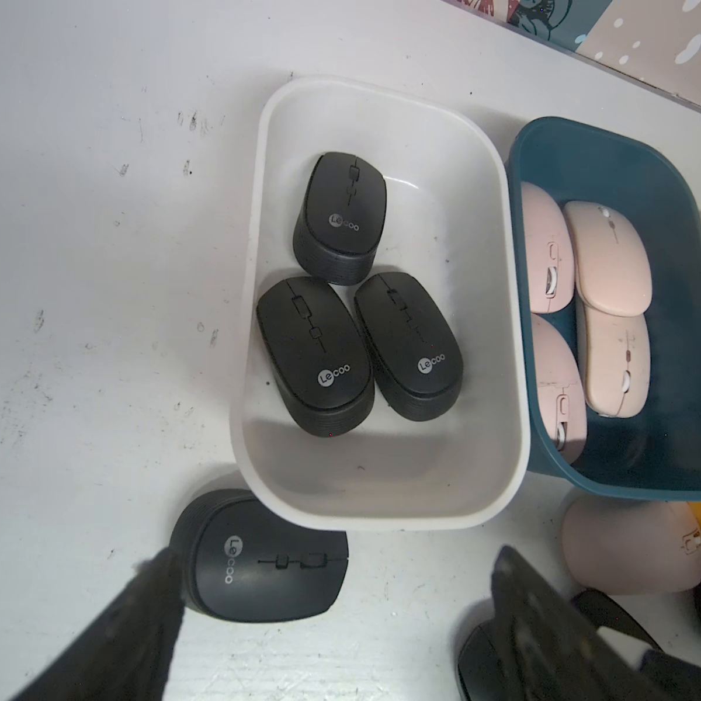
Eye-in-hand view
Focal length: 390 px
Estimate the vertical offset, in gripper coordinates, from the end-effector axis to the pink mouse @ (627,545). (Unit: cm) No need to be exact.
down 14 centimetres

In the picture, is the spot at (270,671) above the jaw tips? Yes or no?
no

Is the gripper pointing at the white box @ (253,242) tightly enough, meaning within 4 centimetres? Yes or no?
no

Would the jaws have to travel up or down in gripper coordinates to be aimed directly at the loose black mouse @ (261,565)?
down

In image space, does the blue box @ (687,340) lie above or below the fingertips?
above

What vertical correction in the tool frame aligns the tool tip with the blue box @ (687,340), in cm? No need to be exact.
down 4 centimetres

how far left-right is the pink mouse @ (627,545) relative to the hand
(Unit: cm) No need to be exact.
right 19 centimetres

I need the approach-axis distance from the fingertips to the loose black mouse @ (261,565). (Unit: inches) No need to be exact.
3 inches

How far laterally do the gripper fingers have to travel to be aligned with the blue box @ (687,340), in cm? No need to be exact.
right 27 centimetres

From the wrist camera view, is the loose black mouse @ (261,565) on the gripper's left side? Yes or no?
yes

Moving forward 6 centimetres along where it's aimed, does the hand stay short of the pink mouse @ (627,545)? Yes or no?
yes

